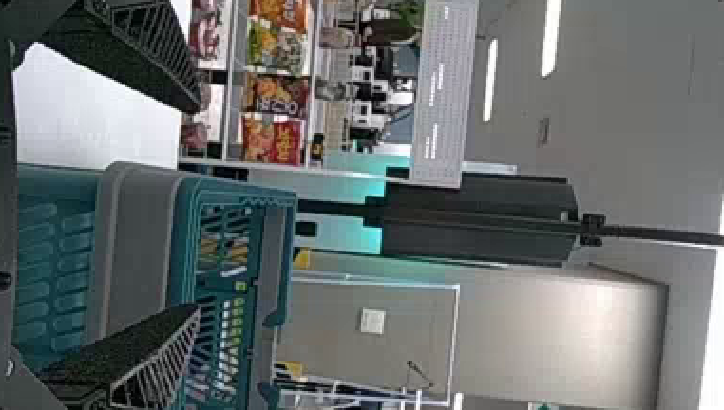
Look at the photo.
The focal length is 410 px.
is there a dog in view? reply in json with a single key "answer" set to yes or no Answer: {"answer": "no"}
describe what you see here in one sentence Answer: a sideways view of a store-like room with teal and grey baskets near two black gripper fingers, colorful snack bags on a white shelf, and a plain wall and ceiling lights behind.
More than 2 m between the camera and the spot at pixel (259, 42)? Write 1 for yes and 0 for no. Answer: 0
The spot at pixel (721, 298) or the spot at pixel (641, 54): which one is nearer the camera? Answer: the spot at pixel (721, 298)
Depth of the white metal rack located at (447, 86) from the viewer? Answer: approximately 1.50 m
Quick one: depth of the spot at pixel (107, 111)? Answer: approximately 0.50 m
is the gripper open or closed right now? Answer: the gripper is open.
